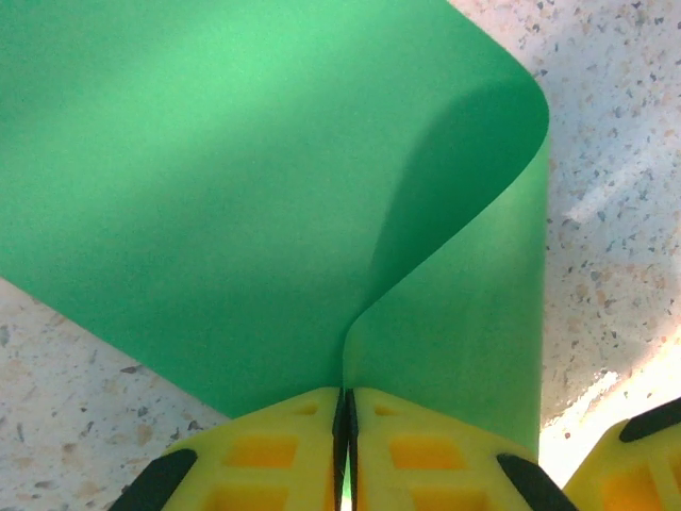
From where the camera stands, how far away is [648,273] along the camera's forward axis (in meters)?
0.115

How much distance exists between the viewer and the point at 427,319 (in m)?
0.096

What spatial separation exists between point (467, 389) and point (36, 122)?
0.344 feet

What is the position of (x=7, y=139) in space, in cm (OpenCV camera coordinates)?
(-5.8, -2.0, 7.2)

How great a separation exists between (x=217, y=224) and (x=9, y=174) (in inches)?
1.43

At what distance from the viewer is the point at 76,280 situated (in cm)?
7.7

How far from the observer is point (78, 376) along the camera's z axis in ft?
0.258

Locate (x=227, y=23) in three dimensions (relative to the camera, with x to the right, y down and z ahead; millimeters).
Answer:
(-22, -44, 79)

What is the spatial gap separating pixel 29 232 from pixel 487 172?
9.5 centimetres

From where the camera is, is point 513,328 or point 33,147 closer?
point 33,147

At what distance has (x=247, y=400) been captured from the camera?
87 mm

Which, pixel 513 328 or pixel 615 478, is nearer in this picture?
pixel 615 478

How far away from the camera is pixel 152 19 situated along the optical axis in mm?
75

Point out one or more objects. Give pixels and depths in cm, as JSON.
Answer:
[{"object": "speckled table", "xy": [616, 213], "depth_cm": 11.0}]

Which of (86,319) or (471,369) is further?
(471,369)

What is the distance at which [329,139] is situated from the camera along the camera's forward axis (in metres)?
0.087

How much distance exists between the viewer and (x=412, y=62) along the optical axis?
3.53 inches
